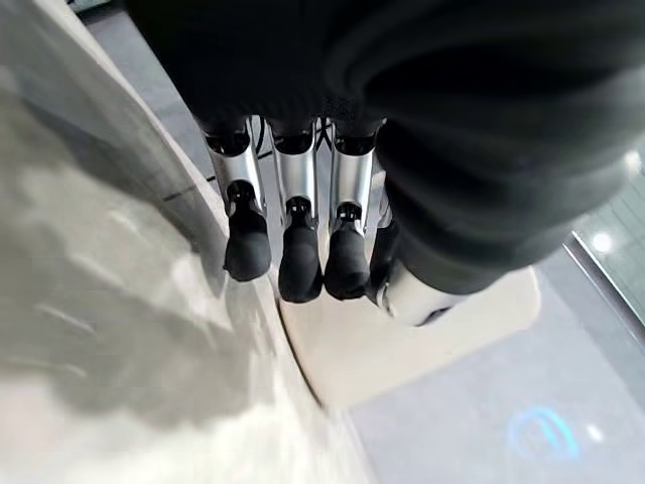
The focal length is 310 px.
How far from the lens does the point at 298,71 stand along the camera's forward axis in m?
0.07

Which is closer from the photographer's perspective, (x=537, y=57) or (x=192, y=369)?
(x=537, y=57)

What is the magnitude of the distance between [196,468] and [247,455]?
27mm

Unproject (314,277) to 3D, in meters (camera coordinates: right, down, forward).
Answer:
(-0.007, 0.007, 0.137)

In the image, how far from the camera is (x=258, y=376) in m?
0.12

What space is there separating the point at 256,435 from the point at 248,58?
10.2cm

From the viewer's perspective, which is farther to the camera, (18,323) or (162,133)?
(162,133)

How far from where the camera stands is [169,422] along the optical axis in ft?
0.20

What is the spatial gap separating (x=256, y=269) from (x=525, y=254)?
8.9 cm

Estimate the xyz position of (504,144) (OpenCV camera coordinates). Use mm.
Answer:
(27, -18, 49)

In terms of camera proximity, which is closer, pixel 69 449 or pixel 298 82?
pixel 69 449

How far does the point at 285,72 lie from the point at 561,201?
0.06 m

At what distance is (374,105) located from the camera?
6.2 cm

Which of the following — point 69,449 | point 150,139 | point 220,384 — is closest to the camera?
point 69,449

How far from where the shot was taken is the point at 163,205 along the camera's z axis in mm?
104

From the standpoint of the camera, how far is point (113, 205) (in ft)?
0.24

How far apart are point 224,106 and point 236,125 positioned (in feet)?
0.12

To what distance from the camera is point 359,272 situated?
0.13 meters

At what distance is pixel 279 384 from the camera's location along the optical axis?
0.501 feet

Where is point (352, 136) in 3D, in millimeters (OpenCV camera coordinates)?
(8, -45, 115)

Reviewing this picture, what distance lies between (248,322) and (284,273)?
1.25 inches

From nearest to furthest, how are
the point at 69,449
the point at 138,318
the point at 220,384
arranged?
the point at 69,449 < the point at 138,318 < the point at 220,384

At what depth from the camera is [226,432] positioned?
0.08 m
